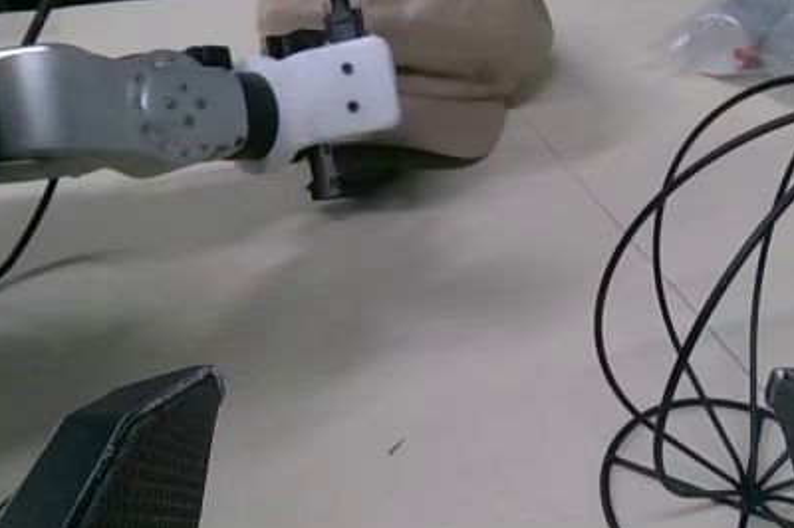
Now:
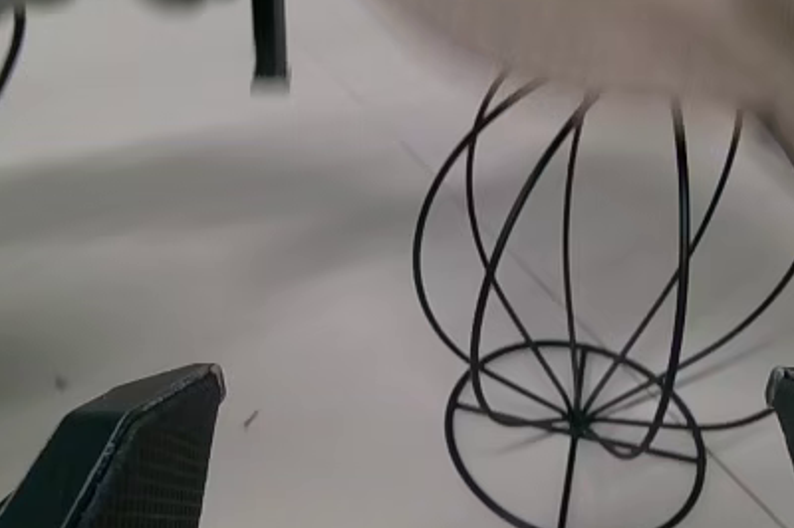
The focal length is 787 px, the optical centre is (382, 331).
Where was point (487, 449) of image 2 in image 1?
[646, 512]
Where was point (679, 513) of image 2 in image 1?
out of view
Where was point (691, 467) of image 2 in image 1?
out of view
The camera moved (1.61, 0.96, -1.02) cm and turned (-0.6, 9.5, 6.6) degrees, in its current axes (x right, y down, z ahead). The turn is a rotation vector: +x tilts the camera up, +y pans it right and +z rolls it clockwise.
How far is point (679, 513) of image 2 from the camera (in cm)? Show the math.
Same point in image 1: out of view, so can't triangulate
Depth by eye: about 33.6 cm
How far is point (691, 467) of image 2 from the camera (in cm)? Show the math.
Same point in image 1: out of view, so can't triangulate
Depth by eye: about 35.4 cm
